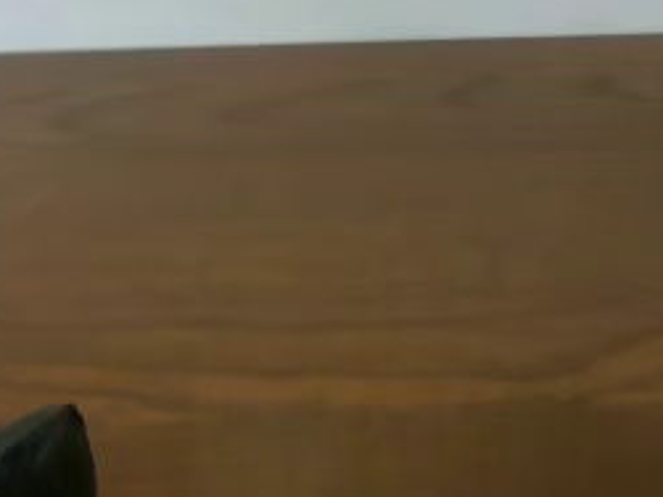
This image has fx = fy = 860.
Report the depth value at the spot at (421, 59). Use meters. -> around 0.574 m
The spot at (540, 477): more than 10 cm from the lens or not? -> yes
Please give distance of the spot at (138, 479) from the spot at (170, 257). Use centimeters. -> around 12.8 cm
